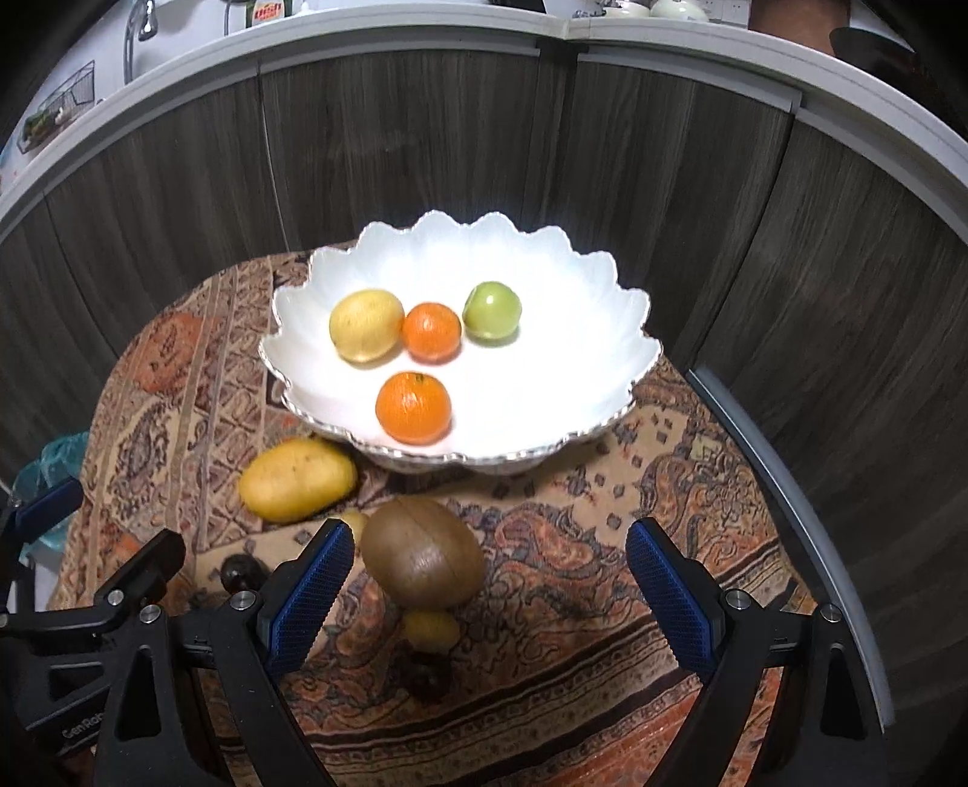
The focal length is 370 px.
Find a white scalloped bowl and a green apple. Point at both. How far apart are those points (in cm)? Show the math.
White scalloped bowl: pixel (458, 364), depth: about 29.0 cm
Green apple: pixel (493, 312), depth: about 27.8 cm
Offset in the image plane: about 4.8 cm
Depth offset = 29.0 - 27.8 = 1.2 cm
Straight-line distance = sqrt(offset in the image plane^2 + depth offset^2) = sqrt(4.8^2 + 1.2^2) = 4.9 cm
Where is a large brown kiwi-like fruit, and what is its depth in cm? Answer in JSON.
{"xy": [422, 551], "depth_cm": 15.6}
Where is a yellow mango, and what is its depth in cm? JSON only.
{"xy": [297, 480], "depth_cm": 19.5}
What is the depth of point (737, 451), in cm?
25.9
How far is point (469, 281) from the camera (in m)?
0.347
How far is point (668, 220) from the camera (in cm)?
35.8
